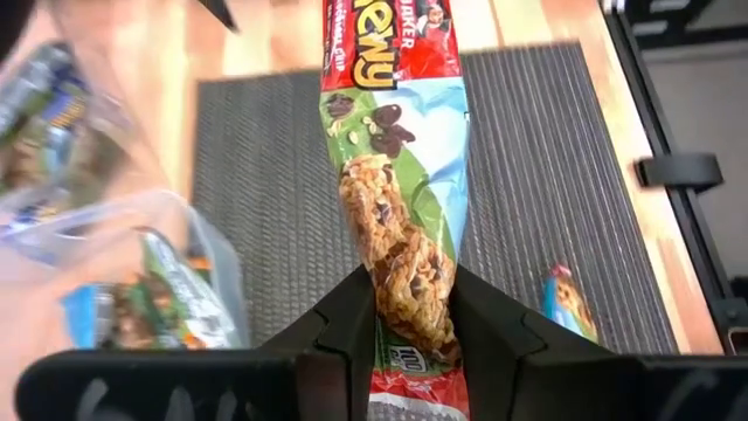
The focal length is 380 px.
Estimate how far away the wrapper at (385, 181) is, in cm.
9.7
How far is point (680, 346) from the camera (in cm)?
26.7
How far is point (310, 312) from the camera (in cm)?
7.4
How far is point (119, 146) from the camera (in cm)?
33.1
